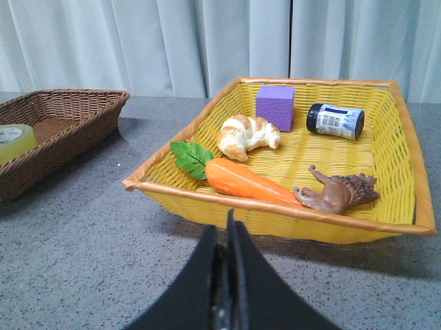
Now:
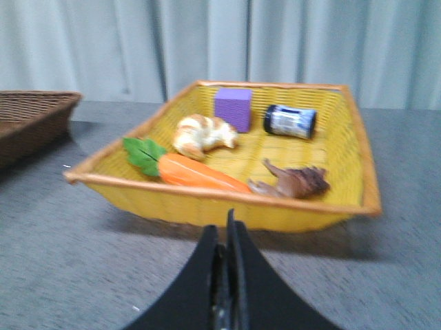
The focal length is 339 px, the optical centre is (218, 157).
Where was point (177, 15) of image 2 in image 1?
[219, 10]
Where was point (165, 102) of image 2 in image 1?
[206, 97]
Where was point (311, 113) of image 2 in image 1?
[358, 113]
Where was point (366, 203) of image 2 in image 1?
[419, 220]
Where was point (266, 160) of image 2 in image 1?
[311, 166]
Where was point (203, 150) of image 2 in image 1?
[246, 151]
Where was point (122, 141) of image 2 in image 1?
[170, 144]
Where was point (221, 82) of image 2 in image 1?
[263, 79]
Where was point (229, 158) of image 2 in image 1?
[272, 159]
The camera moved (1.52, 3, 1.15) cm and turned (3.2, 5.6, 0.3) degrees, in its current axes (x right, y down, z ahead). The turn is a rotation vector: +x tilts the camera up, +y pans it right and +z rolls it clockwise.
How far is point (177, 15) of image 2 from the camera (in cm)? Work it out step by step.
In image 1: (219, 10)
Lens distortion: small
With the camera's turn undone = (219, 10) rotated by (-3.2, -5.6, -0.3) degrees = (185, 31)
Shift in y = 31 - 15 = 16 px
Pixels from centre = 31 - 157 = -126 px
Depth = (focal length × move down - pixels from centre × move ahead) / shift = (339 × 3 - (-126) × 1.15) / 16 = (1017 - (-144.9)) / 16 = 1161.9 / 16 = 72.6 cm
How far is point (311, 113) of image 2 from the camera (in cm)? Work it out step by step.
In image 1: (358, 113)
Lens distortion: small
With the camera's turn undone = (358, 113) rotated by (-3.2, -5.6, -0.3) degrees = (320, 133)
Shift in y = 133 - 113 = 20 px
Pixels from centre = 133 - 157 = -24 px
Depth = (focal length × move down - pixels from centre × move ahead) / shift = (339 × 3 - (-24) × 1.15) / 20 = (1017 - (-27.6)) / 20 = 1044.6 / 20 = 52.2 cm
